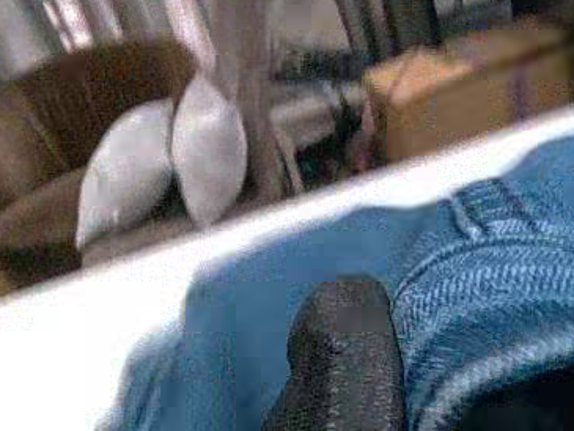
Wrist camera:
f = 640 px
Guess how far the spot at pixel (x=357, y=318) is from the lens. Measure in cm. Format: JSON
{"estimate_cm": 7.3}
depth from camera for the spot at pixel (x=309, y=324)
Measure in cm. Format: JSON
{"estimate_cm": 7.5}
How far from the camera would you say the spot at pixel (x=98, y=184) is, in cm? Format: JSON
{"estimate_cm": 120.5}
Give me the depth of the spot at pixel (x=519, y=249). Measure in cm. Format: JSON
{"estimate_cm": 8.4}
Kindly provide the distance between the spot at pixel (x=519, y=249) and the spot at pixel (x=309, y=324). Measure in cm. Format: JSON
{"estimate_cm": 3.1}
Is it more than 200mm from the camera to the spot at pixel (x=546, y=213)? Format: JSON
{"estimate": false}
